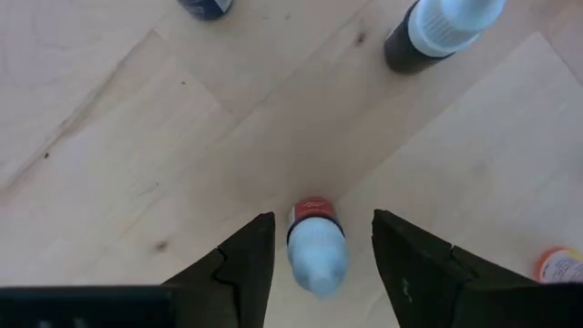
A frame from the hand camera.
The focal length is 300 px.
Input: What side-to-side motion aligns the claw with the white cap at x=316, y=245 in millimetres?
Output: 4 mm left
